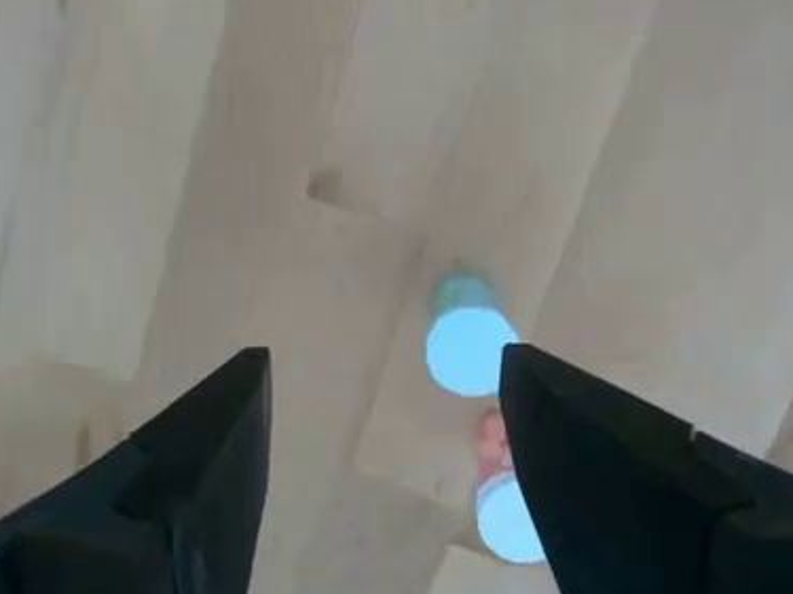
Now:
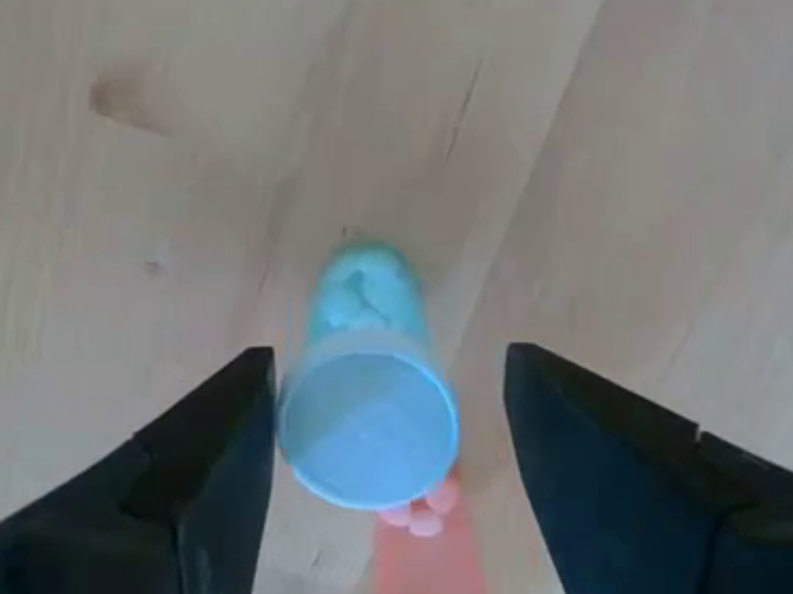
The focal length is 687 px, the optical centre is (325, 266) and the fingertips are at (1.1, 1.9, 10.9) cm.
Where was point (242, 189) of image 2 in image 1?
[395, 239]
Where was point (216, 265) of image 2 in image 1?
[375, 287]
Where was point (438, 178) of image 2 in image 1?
[514, 231]
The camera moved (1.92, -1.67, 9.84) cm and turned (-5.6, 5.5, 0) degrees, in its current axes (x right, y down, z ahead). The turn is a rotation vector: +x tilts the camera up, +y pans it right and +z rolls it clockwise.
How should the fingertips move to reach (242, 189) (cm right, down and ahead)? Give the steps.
In image 1: (395, 239)
Lens distortion: small
With the camera's turn undone = (395, 239) rotated by (5.6, -5.5, 0) degrees = (329, 172)
Shift in x = 329 - 242 = 87 px
Pixels from centre = 329 - 325 = 4 px
Depth = (focal length * move right - pixels from centre * move ahead) / shift = (687 * 1.92 - 4 * 9.84) / 87 = (1319.04 - 39.36) / 87 = 1279.68 / 87 = 14.7 cm
Right of the camera = (x - centre x) * depth / focal length = (242 - 325) * 14.7 / 687 = -1.8 cm
Down from the camera = (y - centre y) * depth / focal length = (189 - 266) * 14.7 / 687 = -1.6 cm
From the fingertips = (right, down, depth) - fingertips = (-1.8, -1.6, 14.7) - (1.1, 1.9, 10.9) = (-2.9, -3.5, 3.8) cm
Is that point where the fingertips would close? no
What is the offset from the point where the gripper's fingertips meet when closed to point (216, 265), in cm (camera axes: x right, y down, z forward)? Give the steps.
In image 1: (375, 287)
Lens distortion: small
With the camera's turn undone = (375, 287) rotated by (5.6, -5.5, 0) degrees = (309, 220)
Shift in x = 309 - 216 = 93 px
Pixels from centre = 309 - 325 = -16 px
Depth = (focal length * move right - pixels from centre * move ahead) / shift = (687 * 1.92 - (-16) * 9.84) / 93 = (1319.04 - (-157.44)) / 93 = 1476.48 / 93 = 15.9 cm
Right of the camera = (x - centre x) * depth / focal length = (216 - 325) * 15.9 / 687 = -2.5 cm
Down from the camera = (y - centre y) * depth / focal length = (265 - 266) * 15.9 / 687 = 0.0 cm
From the fingertips = (right, down, depth) - fingertips = (-2.5, 0.0, 15.9) - (1.1, 1.9, 10.9) = (-3.6, -1.9, 5.0) cm
Is that point where the fingertips would close? no
